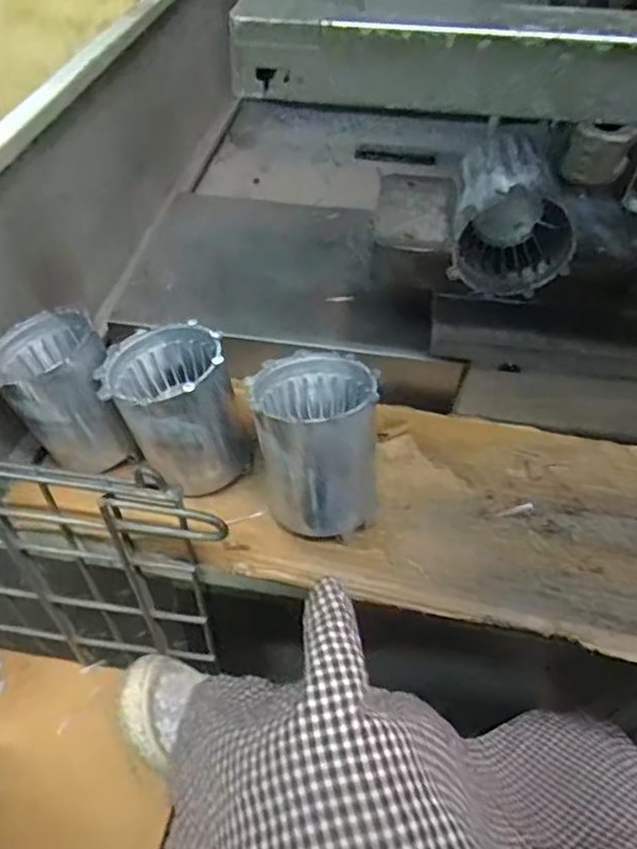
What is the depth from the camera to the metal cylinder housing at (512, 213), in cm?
53.2
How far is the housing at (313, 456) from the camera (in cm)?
48.7
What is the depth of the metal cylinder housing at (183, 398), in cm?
50.8
